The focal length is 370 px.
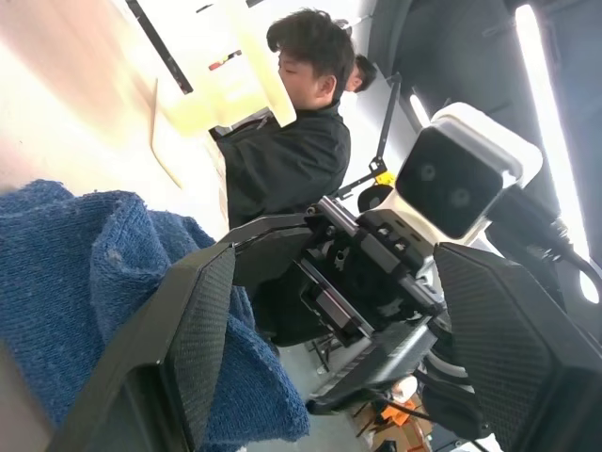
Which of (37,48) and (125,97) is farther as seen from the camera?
(125,97)

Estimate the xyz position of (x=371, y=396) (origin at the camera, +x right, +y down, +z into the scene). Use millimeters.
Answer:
(20, 50, 108)

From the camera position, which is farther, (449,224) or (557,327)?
(449,224)

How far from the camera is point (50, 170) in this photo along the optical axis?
0.454 ft

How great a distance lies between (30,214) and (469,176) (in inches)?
5.86

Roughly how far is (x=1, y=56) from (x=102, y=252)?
0.116m

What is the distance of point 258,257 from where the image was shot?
14.2cm

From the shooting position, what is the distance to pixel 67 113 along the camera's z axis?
17.2cm

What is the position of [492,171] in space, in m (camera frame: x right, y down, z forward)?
(0.072, -0.021, 0.140)

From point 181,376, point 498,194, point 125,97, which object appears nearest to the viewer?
point 181,376

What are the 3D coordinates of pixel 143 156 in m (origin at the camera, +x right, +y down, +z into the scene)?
(-0.106, -0.047, 0.247)

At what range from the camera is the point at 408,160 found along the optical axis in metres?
0.165

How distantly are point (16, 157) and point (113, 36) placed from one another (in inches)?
9.20

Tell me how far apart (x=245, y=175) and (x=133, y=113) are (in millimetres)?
468

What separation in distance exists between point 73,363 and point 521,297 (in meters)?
0.105

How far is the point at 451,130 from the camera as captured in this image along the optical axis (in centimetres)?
14.8

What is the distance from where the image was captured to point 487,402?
7.4 centimetres

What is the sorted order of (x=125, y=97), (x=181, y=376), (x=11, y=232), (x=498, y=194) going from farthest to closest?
(x=125, y=97) > (x=498, y=194) > (x=11, y=232) > (x=181, y=376)

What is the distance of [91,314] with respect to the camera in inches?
3.88

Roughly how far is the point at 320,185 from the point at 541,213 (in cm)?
70.0

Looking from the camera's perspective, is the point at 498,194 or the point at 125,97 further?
the point at 125,97

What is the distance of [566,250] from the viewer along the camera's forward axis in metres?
0.135

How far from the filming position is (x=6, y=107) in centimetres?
13.1
